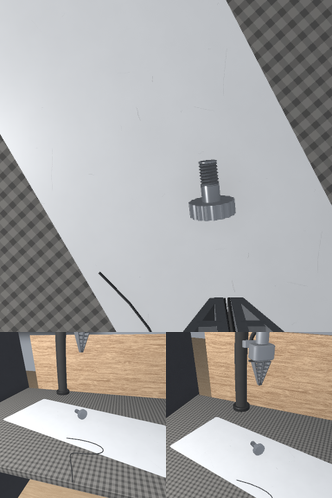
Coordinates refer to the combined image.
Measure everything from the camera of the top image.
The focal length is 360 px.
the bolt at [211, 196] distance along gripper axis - 25 centimetres
